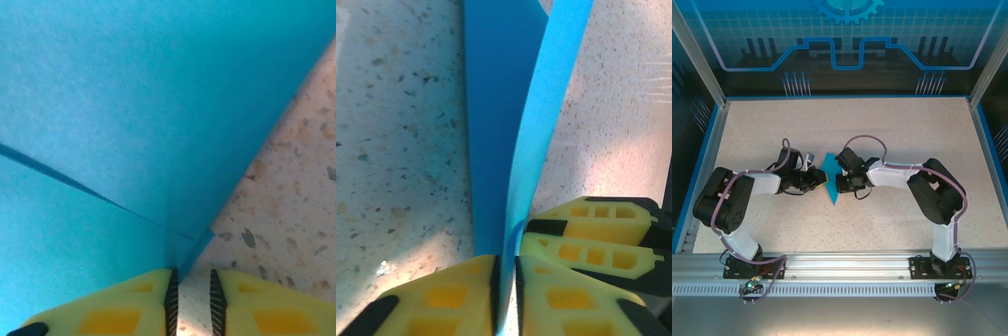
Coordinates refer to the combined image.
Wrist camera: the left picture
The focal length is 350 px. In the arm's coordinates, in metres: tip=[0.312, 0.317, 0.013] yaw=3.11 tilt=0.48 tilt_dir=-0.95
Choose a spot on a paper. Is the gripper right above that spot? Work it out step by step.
Paper: pixel (124, 71)
Spot straight below the gripper: (198, 281)
Offset right in the image ≈ -0.016 m
Offset up in the image ≈ 0.057 m
Image right, in the arm's axes = (cos(yaw), sin(yaw)) = (cos(3.11), sin(3.11)) = (-1.000, 0.032)
Image up, in the arm's axes = (-sin(yaw), cos(yaw)) = (-0.032, -1.000)
Move = offset right · image right + offset up · image up = -0.016 · (-1.000, 0.032) + 0.057 · (-0.032, -1.000) = (0.014, -0.058) m
Target = tip + move = (0.312, 0.317) + (0.014, -0.058) = (0.326, 0.259) m
Distance to move = √(0.014² + (-0.058)²) = 0.060 m
Lined up (within 0.02 m)? 0.060 ≥ 0.02, so no
